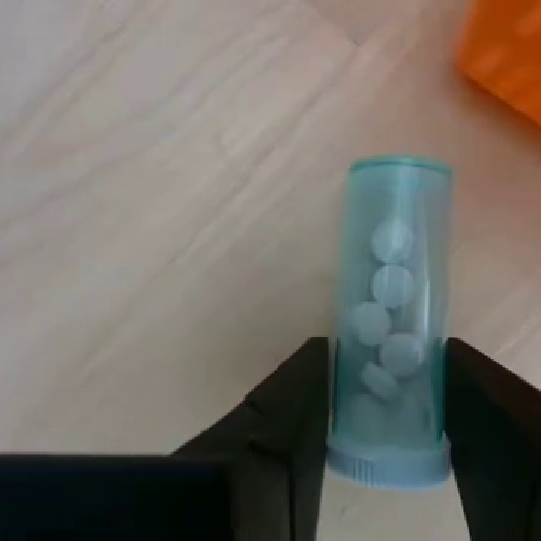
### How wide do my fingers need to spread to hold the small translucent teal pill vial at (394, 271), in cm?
2.3cm

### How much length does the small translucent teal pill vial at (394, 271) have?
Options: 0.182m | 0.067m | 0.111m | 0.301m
0.067m

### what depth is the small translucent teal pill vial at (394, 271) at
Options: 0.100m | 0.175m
0.100m

